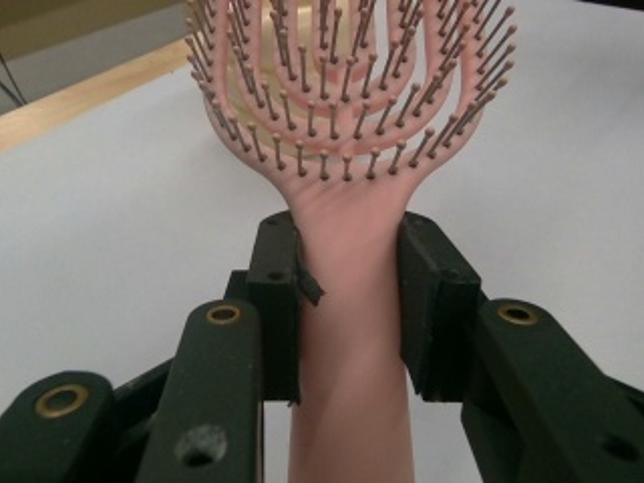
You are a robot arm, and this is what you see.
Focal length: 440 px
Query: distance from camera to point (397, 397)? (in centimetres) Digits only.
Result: 9.6
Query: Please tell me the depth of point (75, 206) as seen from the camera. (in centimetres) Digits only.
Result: 27.5
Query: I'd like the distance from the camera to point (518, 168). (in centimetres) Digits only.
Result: 30.0
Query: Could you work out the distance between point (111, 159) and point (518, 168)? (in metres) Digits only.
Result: 0.286
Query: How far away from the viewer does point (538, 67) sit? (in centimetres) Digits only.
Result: 39.9
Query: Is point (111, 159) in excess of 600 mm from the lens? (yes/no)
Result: No
